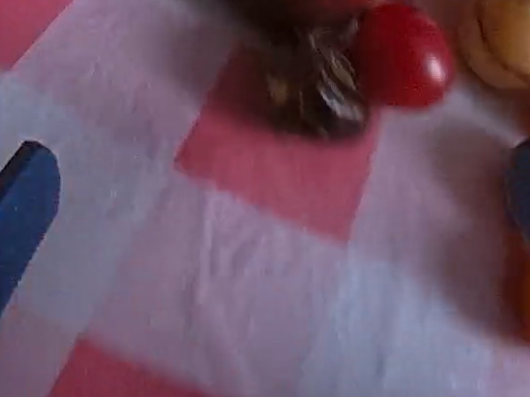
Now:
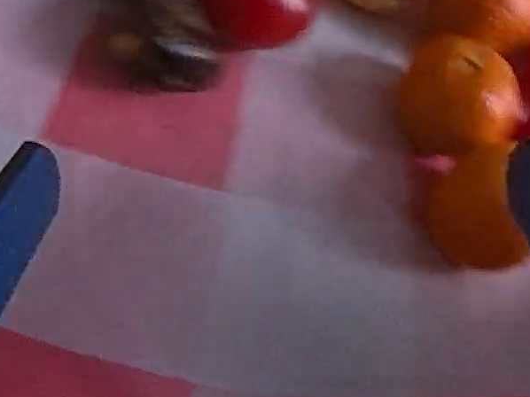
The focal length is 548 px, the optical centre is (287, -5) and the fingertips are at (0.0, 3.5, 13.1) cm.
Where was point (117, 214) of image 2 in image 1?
[240, 251]
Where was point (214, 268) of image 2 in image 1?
[323, 316]
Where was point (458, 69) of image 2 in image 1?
out of view
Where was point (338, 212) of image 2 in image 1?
[441, 277]
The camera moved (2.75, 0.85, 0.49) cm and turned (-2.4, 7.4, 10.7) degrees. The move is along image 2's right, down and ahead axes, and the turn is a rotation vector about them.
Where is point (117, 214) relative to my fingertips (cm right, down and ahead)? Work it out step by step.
In image 1: (240, 251)
Lens distortion: too large to triangulate
Depth by eye ≈ 13.1 cm
Right of the camera ≈ -4.5 cm
Down from the camera ≈ 5.8 cm
From the fingertips = (right, down, depth) - fingertips = (-4.5, 5.8, 13.1) - (0.0, 3.5, 13.1) = (-4.5, 2.3, 0.0) cm
Is that point where the fingertips would close? no
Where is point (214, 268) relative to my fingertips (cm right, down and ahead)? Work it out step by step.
In image 1: (323, 316)
Lens distortion: too large to triangulate
Depth by eye ≈ 12.8 cm
Right of the camera ≈ -1.9 cm
Down from the camera ≈ 7.0 cm
From the fingertips = (right, down, depth) - fingertips = (-1.9, 7.0, 12.8) - (0.0, 3.5, 13.1) = (-1.9, 3.5, -0.3) cm
Is that point where the fingertips would close? no
